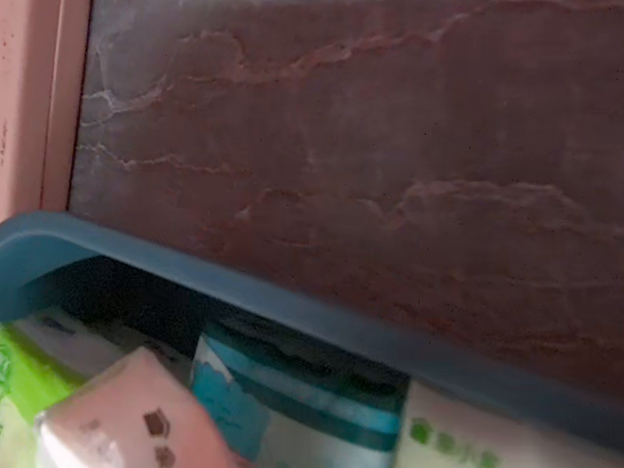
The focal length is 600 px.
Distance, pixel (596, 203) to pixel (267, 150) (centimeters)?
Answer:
Around 8.3 centimeters, point to point.
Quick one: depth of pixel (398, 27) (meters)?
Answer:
Somewhere near 0.162 meters.
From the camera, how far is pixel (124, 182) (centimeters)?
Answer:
Looks like 20.7 centimeters.
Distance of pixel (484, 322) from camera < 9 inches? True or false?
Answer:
true
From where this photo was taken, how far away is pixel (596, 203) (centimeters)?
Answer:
Estimated at 14.1 centimeters.
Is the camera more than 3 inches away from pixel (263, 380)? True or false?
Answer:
true
